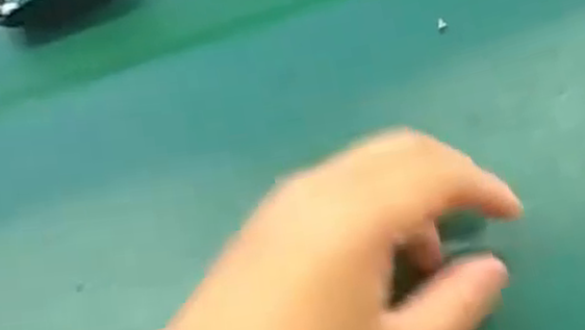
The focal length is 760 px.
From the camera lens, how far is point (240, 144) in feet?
2.424

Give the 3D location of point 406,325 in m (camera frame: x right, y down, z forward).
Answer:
(0.035, 0.048, 0.234)

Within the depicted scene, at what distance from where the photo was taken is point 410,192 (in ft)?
0.759

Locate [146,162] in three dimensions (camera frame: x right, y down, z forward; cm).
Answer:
(-12.7, -0.3, 69.7)

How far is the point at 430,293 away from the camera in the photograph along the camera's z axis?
0.242 metres

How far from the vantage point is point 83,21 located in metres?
0.386

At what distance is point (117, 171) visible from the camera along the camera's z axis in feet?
2.264

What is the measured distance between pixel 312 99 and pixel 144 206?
183mm

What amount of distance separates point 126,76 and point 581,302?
0.453 meters

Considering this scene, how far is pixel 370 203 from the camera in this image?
225 mm

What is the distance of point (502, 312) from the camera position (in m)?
0.358

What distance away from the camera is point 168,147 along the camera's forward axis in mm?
704

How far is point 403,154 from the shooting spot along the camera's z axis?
0.246 metres

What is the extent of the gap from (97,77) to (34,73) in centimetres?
5.8

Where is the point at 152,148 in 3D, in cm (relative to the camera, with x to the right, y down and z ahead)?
(-12.3, -1.6, 69.8)
